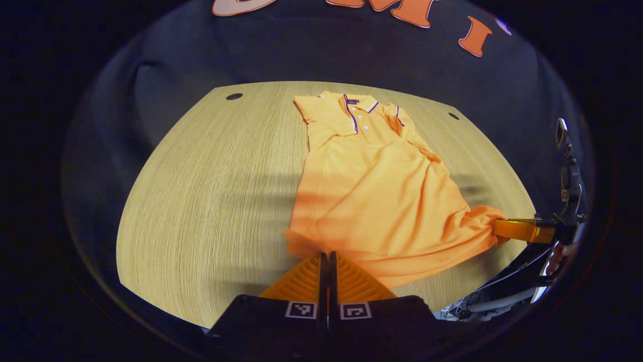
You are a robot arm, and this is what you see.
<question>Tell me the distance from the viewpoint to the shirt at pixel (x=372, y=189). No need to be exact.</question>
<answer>10 inches.</answer>
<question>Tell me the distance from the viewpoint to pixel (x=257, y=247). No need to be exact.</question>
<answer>8 inches.</answer>
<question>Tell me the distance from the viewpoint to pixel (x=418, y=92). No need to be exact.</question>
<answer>23 inches.</answer>
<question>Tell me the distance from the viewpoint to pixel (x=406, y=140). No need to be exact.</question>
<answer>14 inches.</answer>
